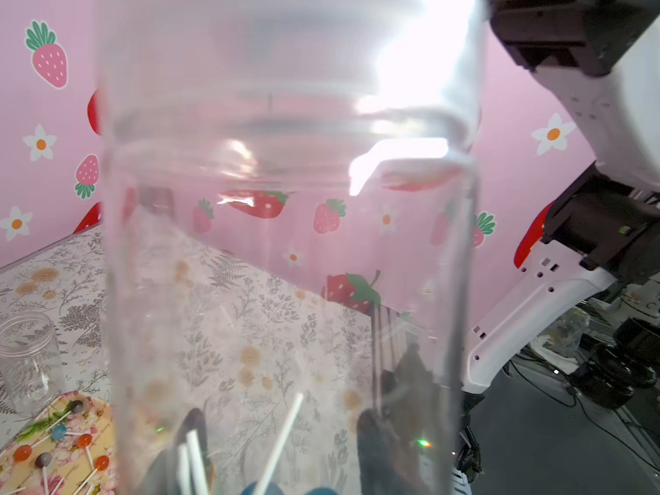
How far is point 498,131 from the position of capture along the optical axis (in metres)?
0.58

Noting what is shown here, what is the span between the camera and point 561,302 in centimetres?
35.5

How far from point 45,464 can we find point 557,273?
592mm

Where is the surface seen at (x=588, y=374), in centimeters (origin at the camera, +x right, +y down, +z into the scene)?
(55.9, 26.2, 74.0)

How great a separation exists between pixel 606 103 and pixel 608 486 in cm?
61.8

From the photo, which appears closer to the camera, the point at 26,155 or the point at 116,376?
the point at 116,376

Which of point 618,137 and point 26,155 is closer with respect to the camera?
point 618,137

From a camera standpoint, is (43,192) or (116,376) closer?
(116,376)

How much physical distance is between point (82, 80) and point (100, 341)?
48.5cm

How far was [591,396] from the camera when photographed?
732 millimetres

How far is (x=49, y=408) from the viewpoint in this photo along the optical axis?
0.32 meters

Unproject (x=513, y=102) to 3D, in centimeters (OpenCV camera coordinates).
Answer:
(30.6, -23.2, 56.2)

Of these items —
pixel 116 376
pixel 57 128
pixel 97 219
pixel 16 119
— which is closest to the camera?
pixel 116 376

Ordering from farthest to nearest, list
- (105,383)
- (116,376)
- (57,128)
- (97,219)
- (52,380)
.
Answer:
(97,219), (57,128), (105,383), (52,380), (116,376)

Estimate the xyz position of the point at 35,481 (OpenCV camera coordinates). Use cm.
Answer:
(-31.6, 23.7, 26.5)

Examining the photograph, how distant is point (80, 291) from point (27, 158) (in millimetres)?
246

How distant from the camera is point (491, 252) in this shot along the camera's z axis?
0.69 m

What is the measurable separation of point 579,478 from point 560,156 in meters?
0.50

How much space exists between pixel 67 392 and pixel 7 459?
3.21 inches

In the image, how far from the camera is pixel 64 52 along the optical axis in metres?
0.47

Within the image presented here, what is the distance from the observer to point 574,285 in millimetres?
345

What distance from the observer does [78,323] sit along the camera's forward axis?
1.393 ft

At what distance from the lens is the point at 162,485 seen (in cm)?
32.0
